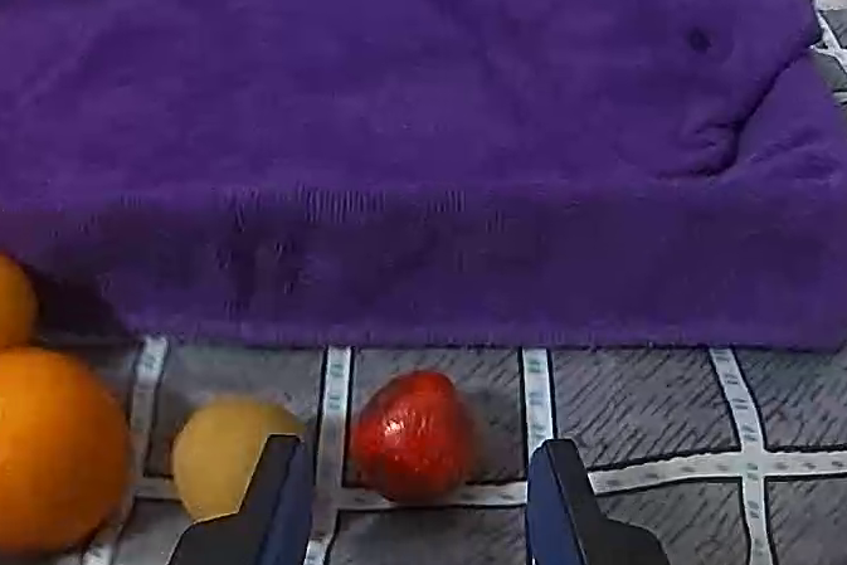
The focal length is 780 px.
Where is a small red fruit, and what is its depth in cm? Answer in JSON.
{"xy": [415, 430], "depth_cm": 13.5}
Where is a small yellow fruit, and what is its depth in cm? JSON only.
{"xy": [219, 442], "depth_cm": 13.1}
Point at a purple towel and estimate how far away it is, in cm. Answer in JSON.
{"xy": [429, 96], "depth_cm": 22.0}
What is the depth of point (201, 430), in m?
0.133
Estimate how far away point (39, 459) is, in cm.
12.4
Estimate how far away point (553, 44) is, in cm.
23.5
